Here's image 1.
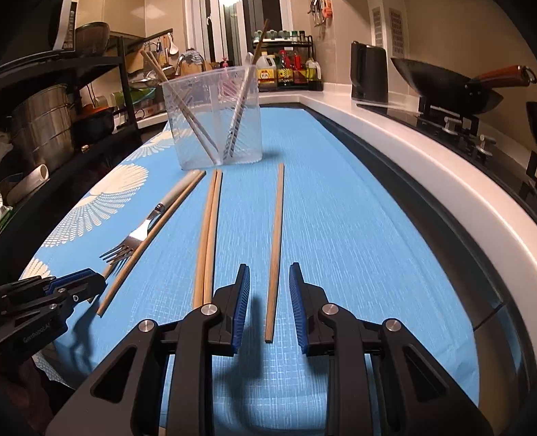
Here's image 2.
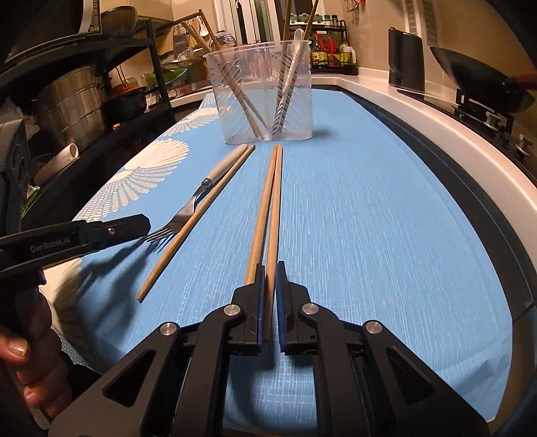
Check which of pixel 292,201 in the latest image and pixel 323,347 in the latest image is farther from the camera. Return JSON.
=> {"result": "pixel 292,201 in the latest image"}
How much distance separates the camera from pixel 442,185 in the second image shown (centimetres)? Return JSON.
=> {"result_cm": 17.1}
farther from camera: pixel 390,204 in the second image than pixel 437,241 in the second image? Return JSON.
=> {"result": true}
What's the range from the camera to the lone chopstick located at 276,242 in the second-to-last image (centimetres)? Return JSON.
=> {"result_cm": 17.6}
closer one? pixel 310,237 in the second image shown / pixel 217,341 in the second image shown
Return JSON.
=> {"result": "pixel 217,341 in the second image shown"}
